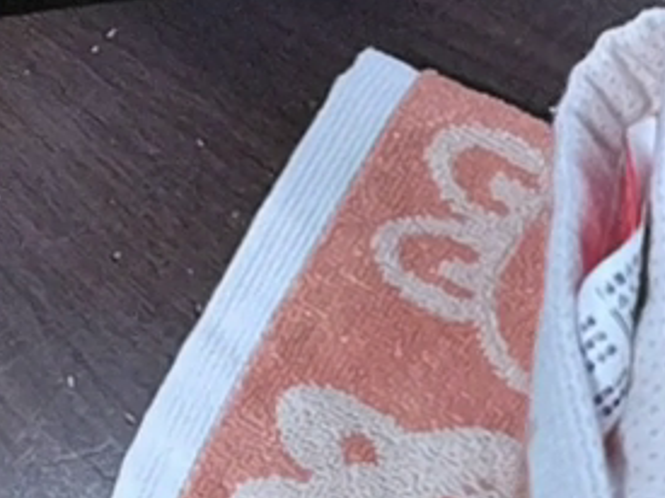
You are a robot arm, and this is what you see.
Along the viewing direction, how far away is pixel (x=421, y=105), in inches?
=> 6.5 in.
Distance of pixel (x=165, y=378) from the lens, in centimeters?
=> 17.8 cm.
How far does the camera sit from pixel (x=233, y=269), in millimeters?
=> 169 mm.
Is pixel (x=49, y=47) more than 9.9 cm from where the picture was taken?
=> Yes.
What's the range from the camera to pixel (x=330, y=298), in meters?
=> 0.163 m.
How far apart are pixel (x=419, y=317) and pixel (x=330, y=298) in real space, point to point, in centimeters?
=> 1.8 cm.
